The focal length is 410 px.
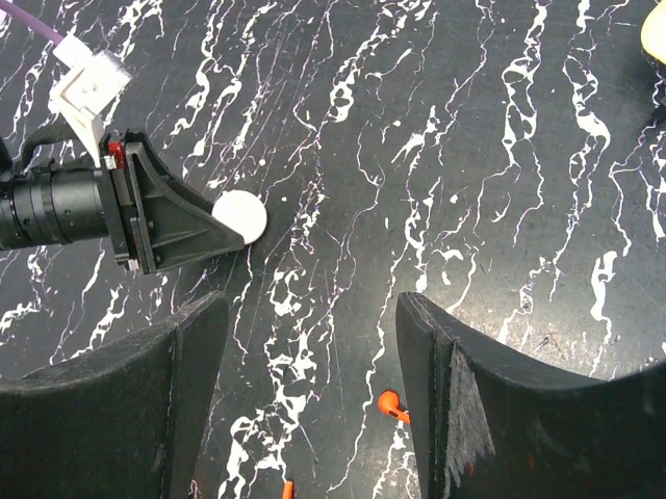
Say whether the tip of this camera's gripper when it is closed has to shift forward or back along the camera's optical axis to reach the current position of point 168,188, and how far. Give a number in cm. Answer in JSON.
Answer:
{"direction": "forward", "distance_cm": 16.2}

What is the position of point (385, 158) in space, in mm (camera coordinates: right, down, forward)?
(47, -86, 370)

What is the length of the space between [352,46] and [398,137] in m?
0.117

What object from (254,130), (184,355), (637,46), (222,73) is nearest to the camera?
(184,355)

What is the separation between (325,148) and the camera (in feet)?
1.283

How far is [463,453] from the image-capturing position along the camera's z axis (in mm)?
80

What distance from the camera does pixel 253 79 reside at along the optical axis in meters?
0.436

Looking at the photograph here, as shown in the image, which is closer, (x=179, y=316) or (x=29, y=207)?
(x=179, y=316)

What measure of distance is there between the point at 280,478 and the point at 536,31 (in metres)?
0.441

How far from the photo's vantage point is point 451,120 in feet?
1.184

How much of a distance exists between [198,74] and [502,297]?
398 mm

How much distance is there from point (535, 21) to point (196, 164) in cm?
35.1

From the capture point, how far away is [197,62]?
18.34 inches

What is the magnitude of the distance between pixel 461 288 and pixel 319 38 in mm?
293

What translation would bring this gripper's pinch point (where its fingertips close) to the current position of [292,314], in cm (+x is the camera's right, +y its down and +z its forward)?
(-2.8, 3.7, 21.2)

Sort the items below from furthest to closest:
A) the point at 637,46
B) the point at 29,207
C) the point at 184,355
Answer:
the point at 637,46 → the point at 29,207 → the point at 184,355

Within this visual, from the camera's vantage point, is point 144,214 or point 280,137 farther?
point 280,137

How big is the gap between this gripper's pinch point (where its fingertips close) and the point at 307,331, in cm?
21.1

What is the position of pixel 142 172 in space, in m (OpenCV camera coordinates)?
(-0.142, -0.060, 0.302)

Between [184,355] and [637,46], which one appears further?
[637,46]

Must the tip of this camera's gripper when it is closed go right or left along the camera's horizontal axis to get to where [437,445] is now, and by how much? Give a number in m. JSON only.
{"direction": "right", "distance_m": 0.033}

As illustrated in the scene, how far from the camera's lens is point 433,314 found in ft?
0.380

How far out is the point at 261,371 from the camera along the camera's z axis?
0.357 metres

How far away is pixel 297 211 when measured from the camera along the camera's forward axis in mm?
384

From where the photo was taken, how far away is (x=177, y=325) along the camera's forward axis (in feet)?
0.341

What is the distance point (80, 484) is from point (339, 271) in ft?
0.980

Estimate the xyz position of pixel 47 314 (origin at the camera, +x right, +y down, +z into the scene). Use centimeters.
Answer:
(-31.4, 6.7, 44.4)
